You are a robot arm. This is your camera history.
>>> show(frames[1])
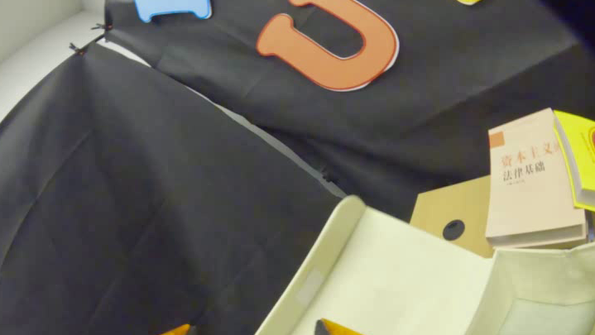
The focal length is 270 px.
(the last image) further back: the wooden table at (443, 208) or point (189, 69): Point (189, 69).
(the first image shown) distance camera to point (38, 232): 51 cm.
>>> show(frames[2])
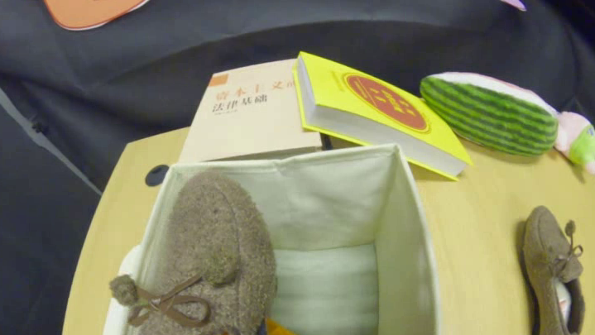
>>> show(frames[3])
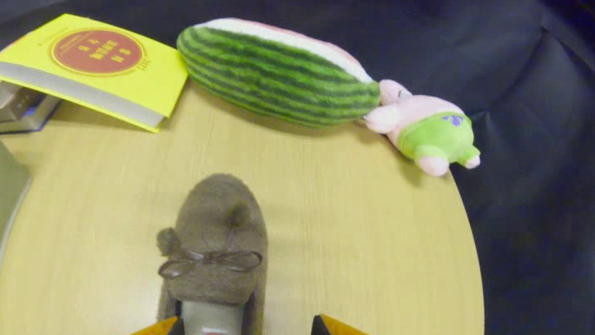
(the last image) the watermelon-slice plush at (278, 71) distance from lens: 30 cm.
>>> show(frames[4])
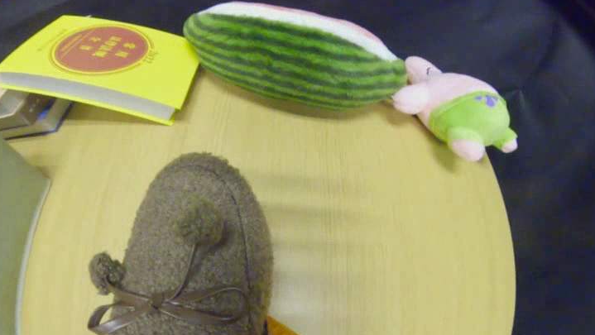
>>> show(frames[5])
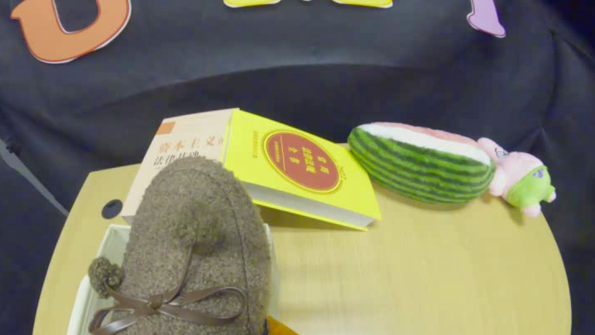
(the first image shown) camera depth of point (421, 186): 76 cm.
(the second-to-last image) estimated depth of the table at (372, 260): 25 cm.
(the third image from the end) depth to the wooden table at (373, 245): 30 cm.
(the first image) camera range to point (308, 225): 86 cm.
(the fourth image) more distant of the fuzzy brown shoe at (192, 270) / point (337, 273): Point (337, 273).
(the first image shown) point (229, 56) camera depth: 74 cm.
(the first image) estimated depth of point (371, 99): 64 cm.
